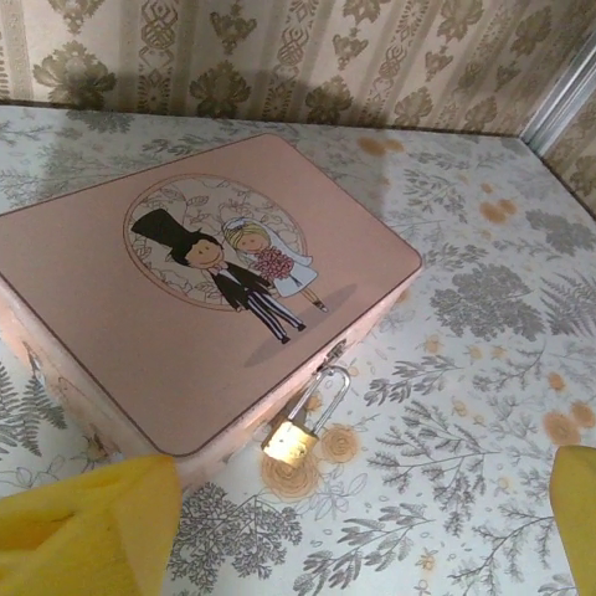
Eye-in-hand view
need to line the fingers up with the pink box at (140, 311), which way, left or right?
left
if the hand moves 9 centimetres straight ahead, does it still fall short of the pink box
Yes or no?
yes
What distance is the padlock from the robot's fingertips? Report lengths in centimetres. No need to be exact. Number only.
23
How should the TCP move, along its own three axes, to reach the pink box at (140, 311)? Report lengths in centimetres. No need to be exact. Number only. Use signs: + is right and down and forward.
-12, 5, 16
